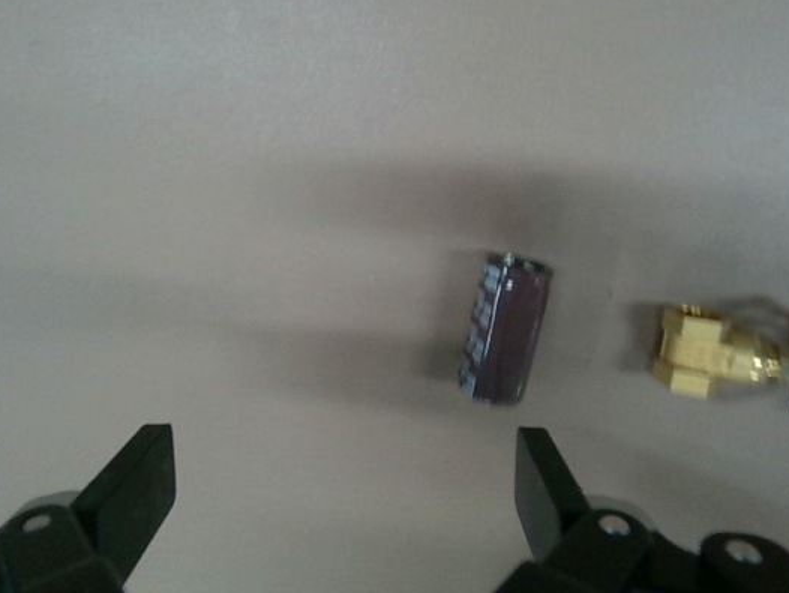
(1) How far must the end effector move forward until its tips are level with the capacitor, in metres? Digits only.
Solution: 0.085
